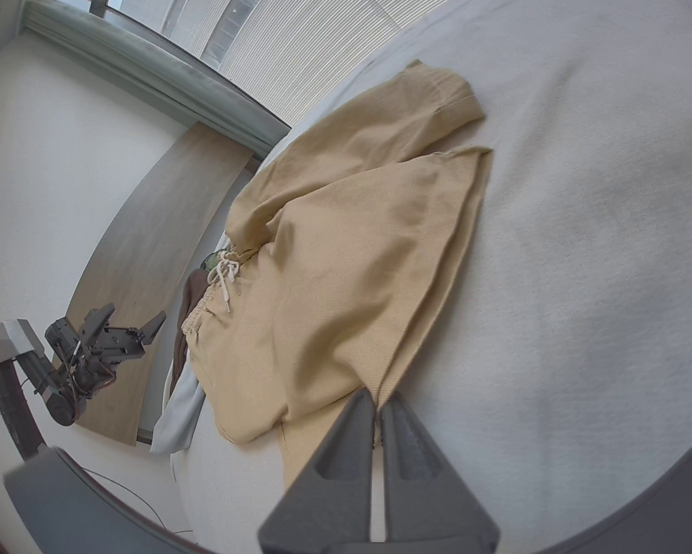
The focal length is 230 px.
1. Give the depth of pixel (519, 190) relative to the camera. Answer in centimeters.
7.8 centimetres, roughly.
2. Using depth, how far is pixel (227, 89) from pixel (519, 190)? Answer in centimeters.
They're about 140.9 centimetres apart.
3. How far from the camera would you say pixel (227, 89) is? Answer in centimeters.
Its depth is about 91.7 centimetres.
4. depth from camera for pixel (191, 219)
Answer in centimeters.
The camera is 95.9 centimetres from pixel (191, 219).
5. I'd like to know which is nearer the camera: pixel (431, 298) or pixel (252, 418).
Pixel (431, 298) is closest.
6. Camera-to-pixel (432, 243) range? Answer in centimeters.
That's 9.1 centimetres.
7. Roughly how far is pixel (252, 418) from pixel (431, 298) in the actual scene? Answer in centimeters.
Around 15.5 centimetres, point to point.
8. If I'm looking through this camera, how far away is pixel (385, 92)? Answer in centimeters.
About 19.0 centimetres from the camera.
